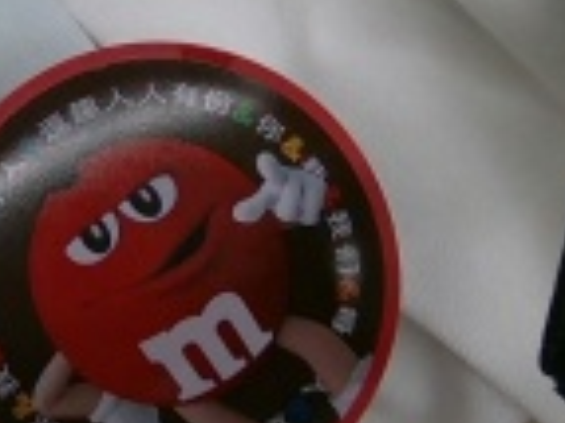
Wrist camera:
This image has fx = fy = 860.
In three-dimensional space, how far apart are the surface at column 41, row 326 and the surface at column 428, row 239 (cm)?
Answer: 9.6 cm.
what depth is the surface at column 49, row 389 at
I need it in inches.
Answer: 4.2 in.
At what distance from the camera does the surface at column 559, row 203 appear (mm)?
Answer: 194 mm.
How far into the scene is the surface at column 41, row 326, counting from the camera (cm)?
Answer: 10.8 cm.
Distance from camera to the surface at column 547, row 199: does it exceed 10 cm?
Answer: Yes.
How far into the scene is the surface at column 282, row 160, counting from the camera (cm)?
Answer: 11.8 cm.
